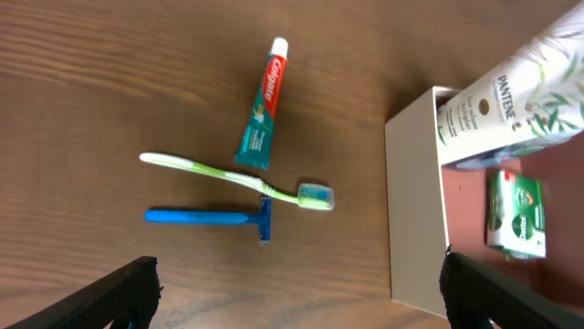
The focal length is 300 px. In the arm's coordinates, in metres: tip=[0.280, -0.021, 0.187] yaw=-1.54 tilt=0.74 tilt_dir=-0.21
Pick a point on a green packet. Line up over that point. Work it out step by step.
Green packet: pixel (516, 223)
Spot straight below the gripper: (247, 253)
Gap right in the picture ≈ 0.282 m
Gap up in the picture ≈ 0.032 m
Picture right, in the arm's axes = (cos(yaw), sin(yaw)) = (cos(-1.54), sin(-1.54)) = (0.031, -1.000)
Picture up, in the arm's axes = (-sin(yaw), cos(yaw)) = (1.000, 0.031)
Move = gap right * picture right + gap up * picture up = 0.282 * (0.031, -1.000) + 0.032 * (1.000, 0.031) = (0.041, -0.281) m
Target = tip + move = (0.280, -0.021) + (0.041, -0.281) = (0.321, -0.302) m
Length of the move = sqrt(0.041^2 + (-0.281)^2) = 0.284 m
Lined up before the move (within 0.02 m)? 0.284 >= 0.02, so no
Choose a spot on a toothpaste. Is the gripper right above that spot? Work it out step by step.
Toothpaste: pixel (252, 155)
Spot straight below the gripper: (247, 253)
Gap right in the picture ≈ -0.001 m
Gap up in the picture ≈ 0.094 m
Picture right, in the arm's axes = (cos(yaw), sin(yaw)) = (cos(-1.54), sin(-1.54)) = (0.031, -1.000)
Picture up, in the arm's axes = (-sin(yaw), cos(yaw)) = (1.000, 0.031)
Move = gap right * picture right + gap up * picture up = -0.001 * (0.031, -1.000) + 0.094 * (1.000, 0.031) = (0.094, 0.004) m
Target = tip + move = (0.280, -0.021) + (0.094, 0.004) = (0.374, -0.017) m
Length of the move = sqrt(0.094^2 + 0.004^2) = 0.094 m
Lined up (within 0.02 m)? 0.094 >= 0.02, so no
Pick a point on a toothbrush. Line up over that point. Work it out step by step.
Toothbrush: pixel (315, 197)
Spot straight below the gripper: (247, 253)
Gap right in the picture ≈ 0.064 m
Gap up in the picture ≈ 0.053 m
Picture right, in the arm's axes = (cos(yaw), sin(yaw)) = (cos(-1.54), sin(-1.54)) = (0.031, -1.000)
Picture up, in the arm's axes = (-sin(yaw), cos(yaw)) = (1.000, 0.031)
Move = gap right * picture right + gap up * picture up = 0.064 * (0.031, -1.000) + 0.053 * (1.000, 0.031) = (0.055, -0.062) m
Target = tip + move = (0.280, -0.021) + (0.055, -0.062) = (0.335, -0.083) m
Length of the move = sqrt(0.055^2 + (-0.062)^2) = 0.083 m
Lined up before the move (within 0.02 m)? 0.083 >= 0.02, so no
